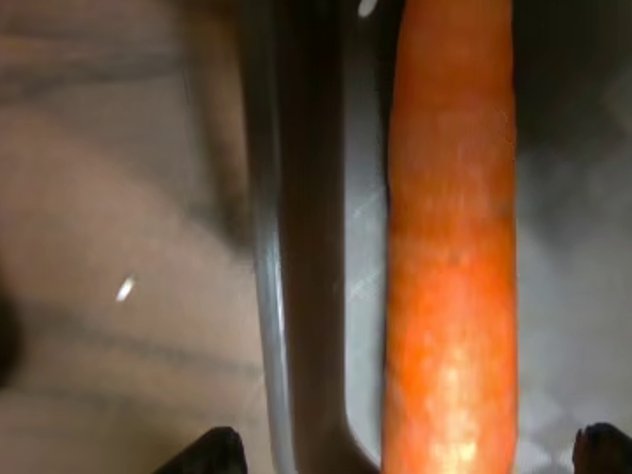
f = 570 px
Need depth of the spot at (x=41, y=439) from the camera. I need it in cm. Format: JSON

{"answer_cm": 15.1}

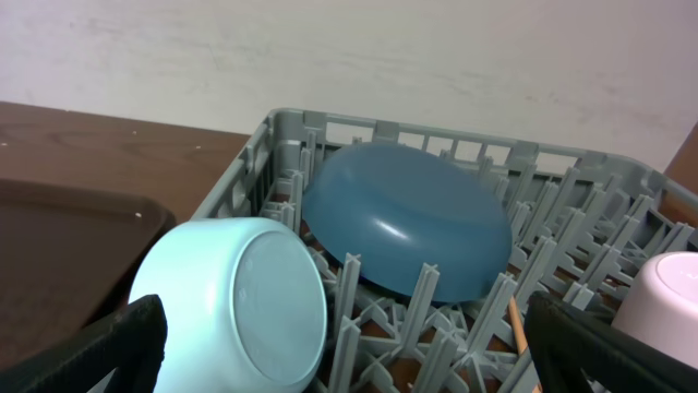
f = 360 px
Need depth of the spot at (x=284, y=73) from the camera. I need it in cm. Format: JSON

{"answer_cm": 56.3}

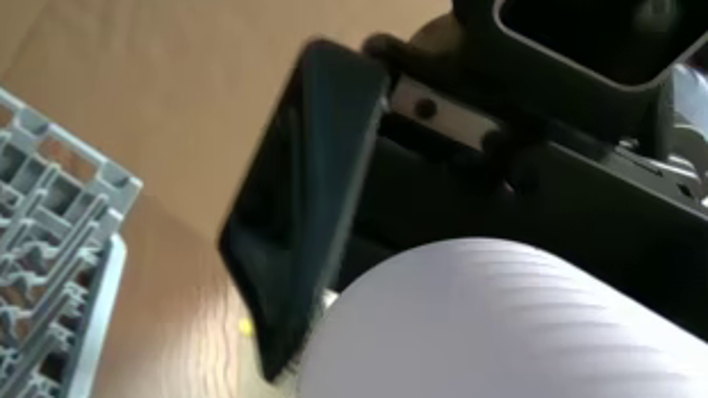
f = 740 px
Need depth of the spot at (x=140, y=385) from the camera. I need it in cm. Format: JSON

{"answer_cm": 67.5}

